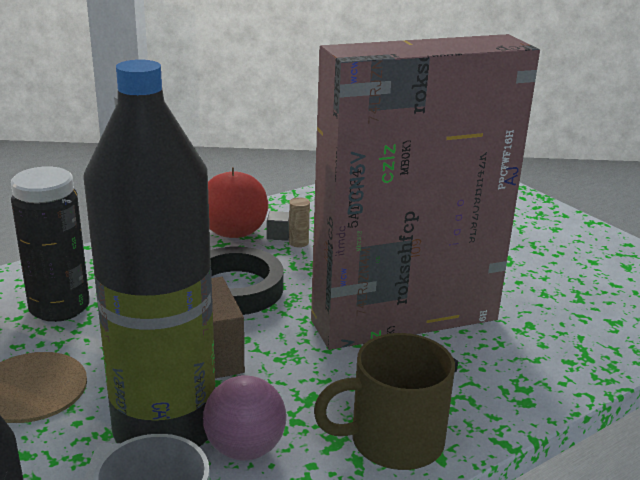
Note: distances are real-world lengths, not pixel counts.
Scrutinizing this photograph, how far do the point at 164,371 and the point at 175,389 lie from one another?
2.0cm

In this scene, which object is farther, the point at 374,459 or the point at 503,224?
the point at 503,224

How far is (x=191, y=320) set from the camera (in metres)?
0.623

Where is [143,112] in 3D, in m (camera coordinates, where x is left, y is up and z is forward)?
(0.119, 0.086, 0.560)

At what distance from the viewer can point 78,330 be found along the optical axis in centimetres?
82.5

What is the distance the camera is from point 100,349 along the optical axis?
0.798 meters

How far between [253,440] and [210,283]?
0.410 ft

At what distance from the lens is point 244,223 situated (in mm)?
971

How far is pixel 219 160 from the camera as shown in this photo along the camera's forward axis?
12.001 ft

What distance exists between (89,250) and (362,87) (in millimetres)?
437

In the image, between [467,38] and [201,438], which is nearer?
[201,438]

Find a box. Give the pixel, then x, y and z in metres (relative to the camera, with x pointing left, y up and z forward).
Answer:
(416, 182), at (-0.088, 0.052, 0.752)

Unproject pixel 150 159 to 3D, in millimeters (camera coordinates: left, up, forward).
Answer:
(115, 55, 561)

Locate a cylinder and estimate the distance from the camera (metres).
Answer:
(299, 222), 0.976 metres

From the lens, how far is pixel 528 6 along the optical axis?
3482 millimetres

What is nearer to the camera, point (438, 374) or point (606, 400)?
point (438, 374)

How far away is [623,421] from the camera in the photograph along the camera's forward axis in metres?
2.179

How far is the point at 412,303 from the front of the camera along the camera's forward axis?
2.676 ft

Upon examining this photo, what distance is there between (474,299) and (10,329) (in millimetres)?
466
